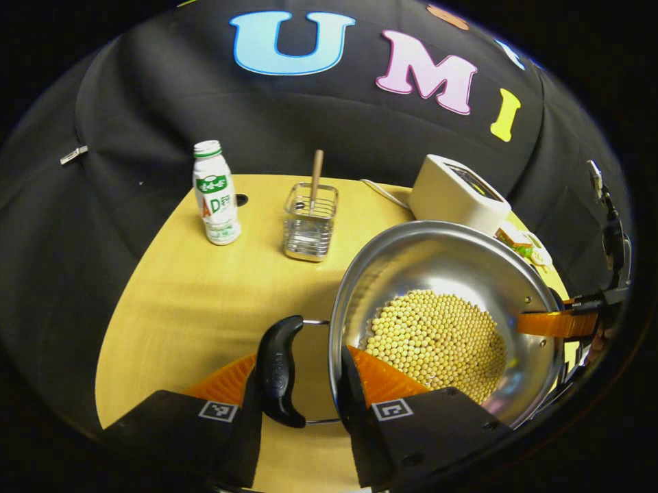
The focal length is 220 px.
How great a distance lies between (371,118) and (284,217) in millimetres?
452

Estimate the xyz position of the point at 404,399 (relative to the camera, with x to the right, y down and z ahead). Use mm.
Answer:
(33, 70, 65)

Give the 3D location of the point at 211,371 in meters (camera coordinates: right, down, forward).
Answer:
(-0.135, 0.168, 0.195)

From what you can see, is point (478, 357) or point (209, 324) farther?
point (209, 324)

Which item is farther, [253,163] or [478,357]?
[253,163]

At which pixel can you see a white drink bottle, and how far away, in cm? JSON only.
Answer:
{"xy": [216, 195], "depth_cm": 28.1}

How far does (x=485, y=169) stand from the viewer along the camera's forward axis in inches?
28.15

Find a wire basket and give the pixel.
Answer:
[308, 222]

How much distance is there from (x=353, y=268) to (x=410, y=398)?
102mm

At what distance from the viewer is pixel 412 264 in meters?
0.217

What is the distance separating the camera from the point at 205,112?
423 mm

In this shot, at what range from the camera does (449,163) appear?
0.418 meters

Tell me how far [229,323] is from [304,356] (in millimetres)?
109

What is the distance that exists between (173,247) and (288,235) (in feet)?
0.705

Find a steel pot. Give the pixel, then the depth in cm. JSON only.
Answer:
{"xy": [448, 267], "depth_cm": 22.8}

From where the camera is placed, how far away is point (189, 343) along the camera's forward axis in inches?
8.40

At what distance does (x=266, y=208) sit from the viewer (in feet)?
1.494

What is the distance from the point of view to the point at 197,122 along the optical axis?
0.432m

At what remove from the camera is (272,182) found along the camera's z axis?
0.550 m

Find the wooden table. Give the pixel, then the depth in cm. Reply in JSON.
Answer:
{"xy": [188, 302], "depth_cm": 25.9}

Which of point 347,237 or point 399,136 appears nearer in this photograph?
point 347,237
